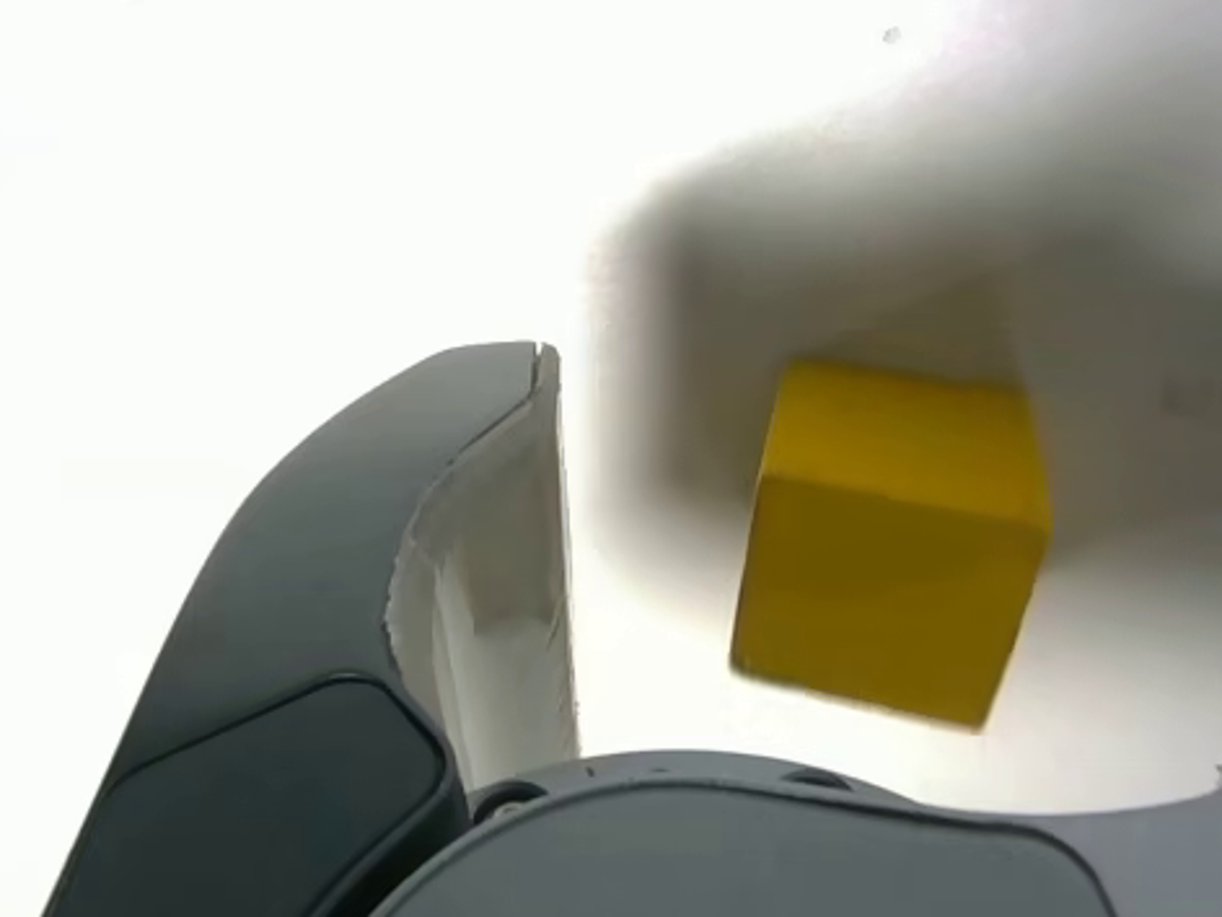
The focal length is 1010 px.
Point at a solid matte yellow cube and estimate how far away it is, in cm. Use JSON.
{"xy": [904, 511], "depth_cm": 14.3}
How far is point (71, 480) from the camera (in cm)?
24.9
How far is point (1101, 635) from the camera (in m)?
0.188
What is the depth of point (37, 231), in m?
0.211
